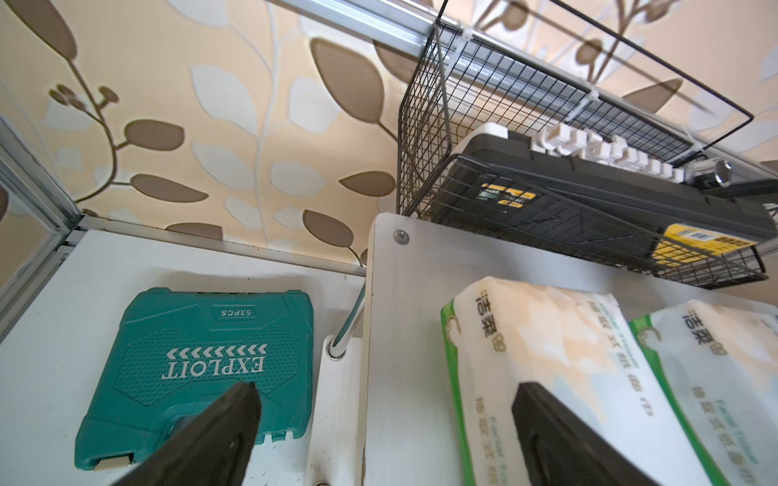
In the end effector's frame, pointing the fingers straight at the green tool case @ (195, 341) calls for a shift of 25.9 centimeters to the left and 19.0 centimeters down.
